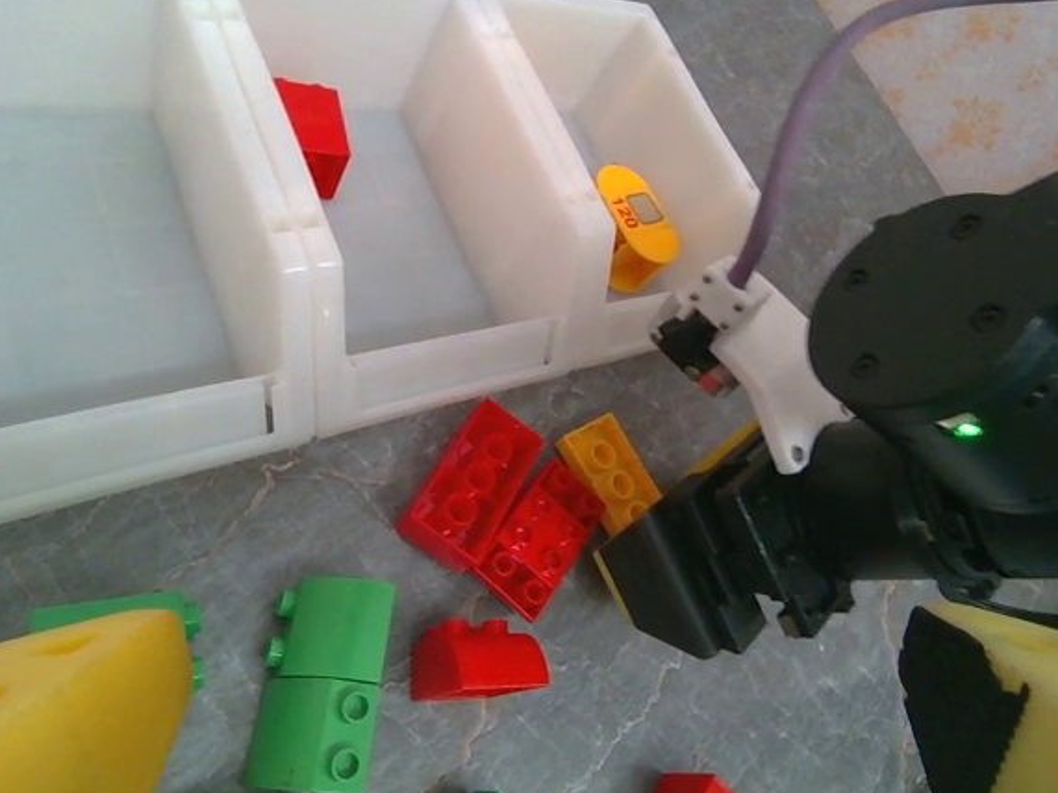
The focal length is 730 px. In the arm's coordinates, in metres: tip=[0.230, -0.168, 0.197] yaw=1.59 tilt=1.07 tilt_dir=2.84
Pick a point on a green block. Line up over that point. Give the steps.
Green block: pixel (314, 725)
Where the gripper would land: (269, 734)
Error right in the image ≈ 0.010 m
Error up in the image ≈ 0.002 m
Image right, in the arm's axes = (cos(yaw), sin(yaw)) = (cos(1.59), sin(1.59)) = (-0.019, 1.000)
Image up, in the arm's axes = (-sin(yaw), cos(yaw)) = (-1.000, -0.019)
Move = error right * image right + error up * image up = 0.010 * (-0.019, 1.000) + 0.002 * (-1.000, -0.019) = (-0.002, 0.010) m
Target = tip + move = (0.230, -0.168) + (-0.002, 0.010) = (0.228, -0.158) m
Length of the move = sqrt((-0.002)^2 + 0.010^2) = 0.010 m
Lined up before the move (within 0.02 m)? 0.010 < 0.02, so yes
